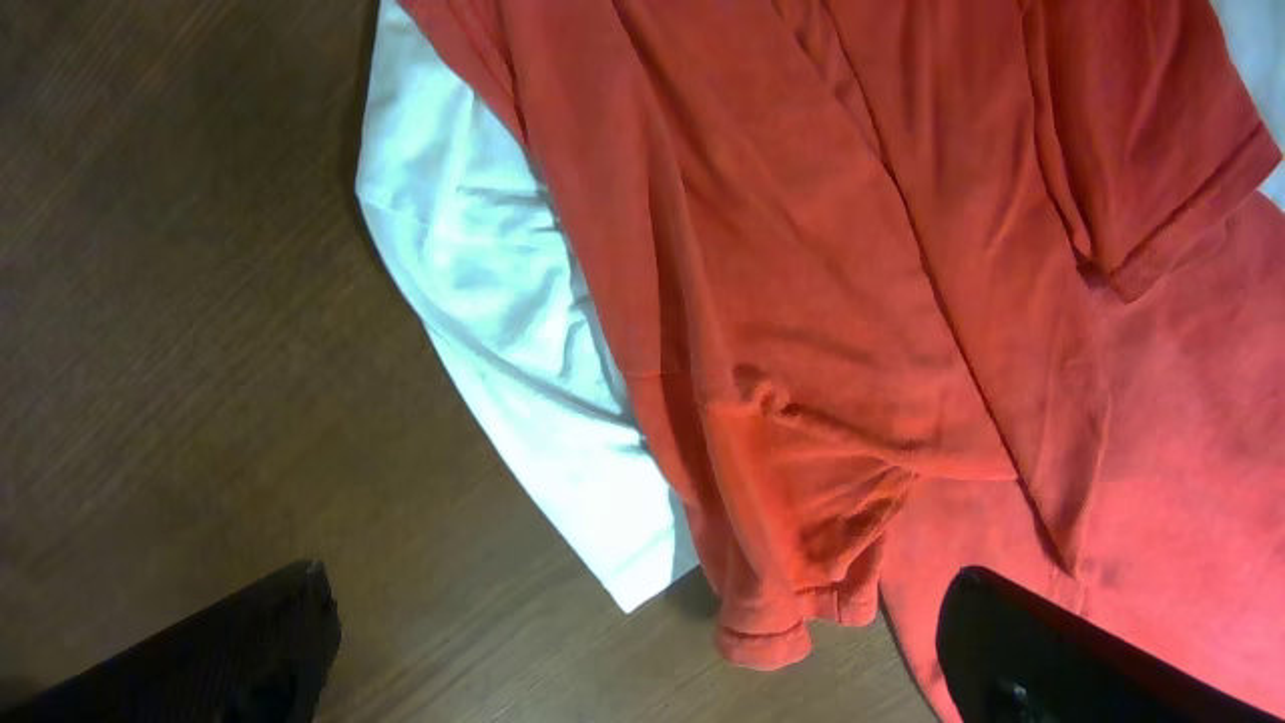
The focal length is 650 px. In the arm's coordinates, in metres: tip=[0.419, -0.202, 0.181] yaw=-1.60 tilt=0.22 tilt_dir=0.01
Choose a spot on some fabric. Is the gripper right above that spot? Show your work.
Fabric: pixel (470, 244)
Where the gripper would land: (642, 359)
Offset right in the image ≈ -0.070 m
Offset up in the image ≈ 0.045 m
Image right, in the arm's axes = (cos(yaw), sin(yaw)) = (cos(-1.60), sin(-1.60)) = (-0.029, -1.000)
Image up, in the arm's axes = (-sin(yaw), cos(yaw)) = (1.000, -0.029)
Move = offset right × image right + offset up × image up = -0.070 × (-0.029, -1.000) + 0.045 × (1.000, -0.029) = (0.047, 0.069) m
Target = tip + move = (0.419, -0.202) + (0.047, 0.069) = (0.466, -0.133) m
Length of the move = √(0.047² + 0.069²) = 0.083 m
Lined up (within 0.02 m)? 0.083 ≥ 0.02, so no
